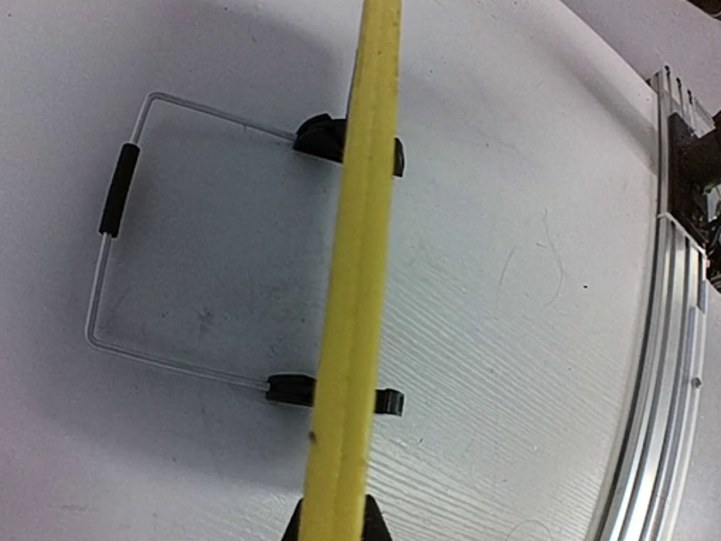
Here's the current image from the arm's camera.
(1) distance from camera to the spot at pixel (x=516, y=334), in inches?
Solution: That's 12.9in.
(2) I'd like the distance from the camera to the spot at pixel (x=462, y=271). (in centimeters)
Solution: About 32.5cm from the camera.
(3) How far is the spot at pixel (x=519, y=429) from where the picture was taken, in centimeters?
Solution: The depth is 30.3cm.
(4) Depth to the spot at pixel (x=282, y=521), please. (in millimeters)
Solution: Close to 226mm.
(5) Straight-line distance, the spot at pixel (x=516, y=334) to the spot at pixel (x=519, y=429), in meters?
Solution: The distance is about 0.067m.
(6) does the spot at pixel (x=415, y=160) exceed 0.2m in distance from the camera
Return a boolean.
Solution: True
